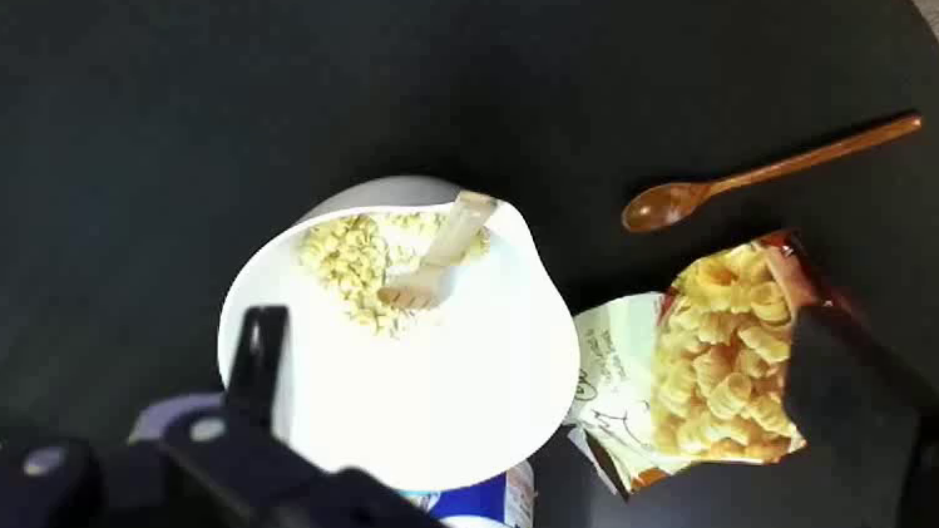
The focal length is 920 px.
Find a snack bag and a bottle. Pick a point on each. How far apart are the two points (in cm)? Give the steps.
Snack bag: pixel (710, 358), depth ≈ 81.3 cm
Bottle: pixel (495, 501), depth ≈ 82.5 cm
Offset in the image plane ≈ 22.8 cm
Depth offset = 82.5 − 81.3 = 1.2 cm
Straight-line distance = √(offset in the image plane² + depth offset²) = √(22.8² + 1.2²) = 22.8 cm
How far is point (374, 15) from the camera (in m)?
0.723
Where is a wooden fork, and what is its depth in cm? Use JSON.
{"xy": [449, 242], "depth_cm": 80.1}
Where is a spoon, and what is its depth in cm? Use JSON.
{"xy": [770, 169], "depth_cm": 73.9}
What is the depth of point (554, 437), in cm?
96.8
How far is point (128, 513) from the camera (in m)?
0.111
